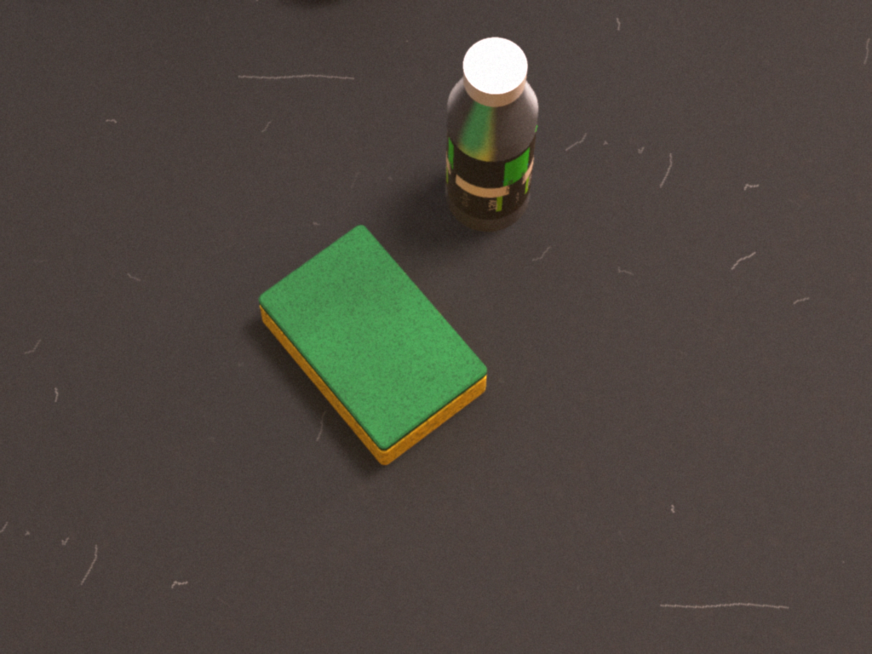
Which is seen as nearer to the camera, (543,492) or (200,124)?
(543,492)

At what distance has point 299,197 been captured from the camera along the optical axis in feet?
3.635

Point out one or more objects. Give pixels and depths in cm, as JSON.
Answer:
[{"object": "sponge", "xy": [373, 344], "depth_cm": 104.5}]

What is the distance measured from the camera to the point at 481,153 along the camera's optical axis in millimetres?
1018

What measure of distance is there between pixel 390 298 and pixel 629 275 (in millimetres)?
131

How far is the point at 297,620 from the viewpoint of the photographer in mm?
1021

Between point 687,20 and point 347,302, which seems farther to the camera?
point 687,20

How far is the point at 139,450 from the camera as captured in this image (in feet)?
3.459

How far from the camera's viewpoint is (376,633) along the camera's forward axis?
1.019m

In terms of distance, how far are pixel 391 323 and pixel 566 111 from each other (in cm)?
16.7

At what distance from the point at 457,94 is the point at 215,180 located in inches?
6.68

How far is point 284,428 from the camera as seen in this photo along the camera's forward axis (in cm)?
105.9

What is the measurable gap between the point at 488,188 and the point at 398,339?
0.089 metres

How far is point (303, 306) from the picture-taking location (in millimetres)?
1053

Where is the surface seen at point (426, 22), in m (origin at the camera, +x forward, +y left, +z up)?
(1.148, 0.005, 0.168)

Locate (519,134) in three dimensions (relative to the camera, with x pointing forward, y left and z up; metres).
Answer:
(1.010, -0.040, 0.093)

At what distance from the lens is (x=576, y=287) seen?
1.089 meters
